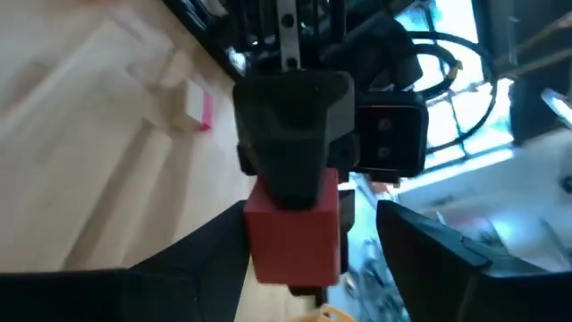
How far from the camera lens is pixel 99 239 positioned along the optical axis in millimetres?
245

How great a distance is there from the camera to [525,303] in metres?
0.05

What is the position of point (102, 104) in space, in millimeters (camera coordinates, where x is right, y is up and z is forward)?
(-192, 58, 292)

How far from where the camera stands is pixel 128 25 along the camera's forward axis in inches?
14.23

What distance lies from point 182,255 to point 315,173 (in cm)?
4.3

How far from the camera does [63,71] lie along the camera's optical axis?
0.879ft

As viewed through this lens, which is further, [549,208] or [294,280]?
[549,208]

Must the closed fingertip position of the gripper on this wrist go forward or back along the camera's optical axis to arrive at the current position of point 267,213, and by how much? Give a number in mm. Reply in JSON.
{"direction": "back", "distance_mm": 19}

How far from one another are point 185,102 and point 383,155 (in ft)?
0.90

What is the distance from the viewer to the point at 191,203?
13.88 inches

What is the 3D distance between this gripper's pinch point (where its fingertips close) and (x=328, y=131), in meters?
0.03

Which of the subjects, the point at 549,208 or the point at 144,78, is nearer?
the point at 144,78

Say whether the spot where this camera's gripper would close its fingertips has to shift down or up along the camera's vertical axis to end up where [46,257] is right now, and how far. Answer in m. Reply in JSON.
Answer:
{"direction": "down", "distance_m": 0.051}

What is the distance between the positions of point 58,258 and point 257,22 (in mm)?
223

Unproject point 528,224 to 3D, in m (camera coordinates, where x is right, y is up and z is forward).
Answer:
(3.250, -0.865, 3.948)

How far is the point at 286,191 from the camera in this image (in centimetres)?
8.7

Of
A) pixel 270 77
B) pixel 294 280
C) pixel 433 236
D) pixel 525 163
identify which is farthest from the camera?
pixel 525 163

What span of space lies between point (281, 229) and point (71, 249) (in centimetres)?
22.0

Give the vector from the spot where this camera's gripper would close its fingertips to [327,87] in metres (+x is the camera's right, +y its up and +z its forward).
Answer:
(0.005, 0.051, 0.017)

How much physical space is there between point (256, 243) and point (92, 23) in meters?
0.35

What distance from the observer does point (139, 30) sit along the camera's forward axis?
0.38 metres

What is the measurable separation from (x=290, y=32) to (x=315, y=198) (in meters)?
0.09

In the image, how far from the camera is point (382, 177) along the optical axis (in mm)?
194

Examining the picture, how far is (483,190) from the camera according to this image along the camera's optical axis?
400.8cm

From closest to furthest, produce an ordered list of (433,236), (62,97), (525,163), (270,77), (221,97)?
(433,236), (270,77), (62,97), (221,97), (525,163)

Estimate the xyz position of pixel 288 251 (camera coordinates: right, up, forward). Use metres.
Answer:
(-0.001, -0.029, 0.095)

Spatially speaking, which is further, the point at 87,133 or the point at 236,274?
the point at 87,133
